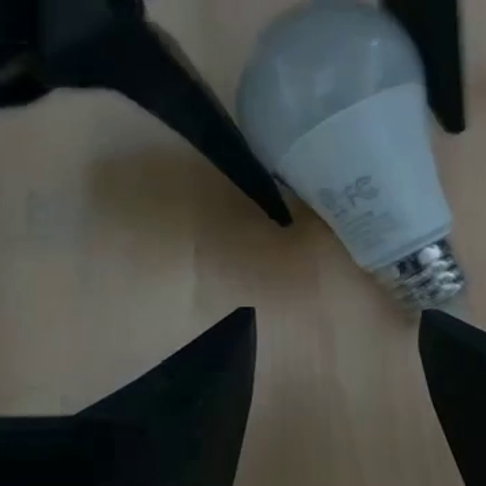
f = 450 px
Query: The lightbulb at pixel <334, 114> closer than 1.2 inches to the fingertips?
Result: no
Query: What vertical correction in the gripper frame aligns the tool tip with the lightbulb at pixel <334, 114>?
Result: 1.9 inches up
